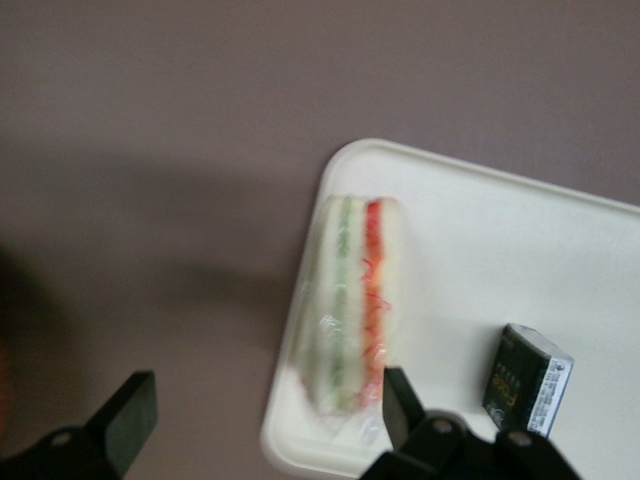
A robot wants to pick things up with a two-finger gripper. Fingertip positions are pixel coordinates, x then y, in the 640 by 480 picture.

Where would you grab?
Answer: [[470, 378], [572, 375]]

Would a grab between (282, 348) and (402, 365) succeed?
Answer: Yes

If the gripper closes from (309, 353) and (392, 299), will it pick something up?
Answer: No

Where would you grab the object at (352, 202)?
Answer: [[287, 298], [414, 333]]

